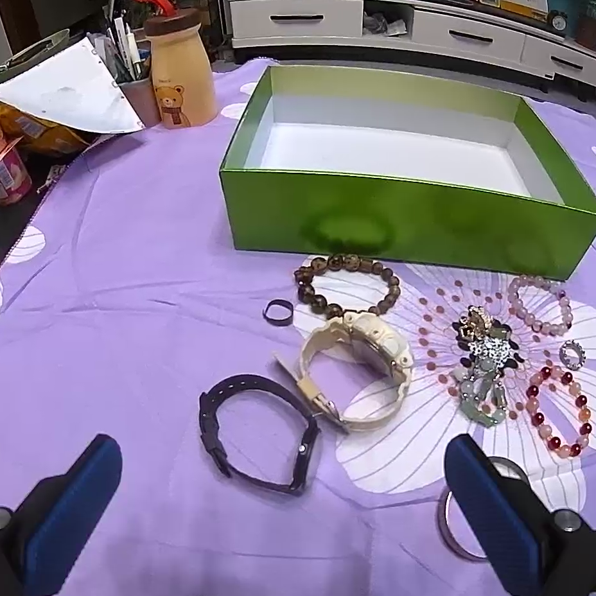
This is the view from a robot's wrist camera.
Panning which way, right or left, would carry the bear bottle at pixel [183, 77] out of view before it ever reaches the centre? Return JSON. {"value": "right"}
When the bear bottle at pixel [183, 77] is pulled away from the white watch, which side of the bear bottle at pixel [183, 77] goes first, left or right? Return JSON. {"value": "left"}
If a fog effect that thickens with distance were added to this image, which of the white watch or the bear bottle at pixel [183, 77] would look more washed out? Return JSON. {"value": "the bear bottle"}
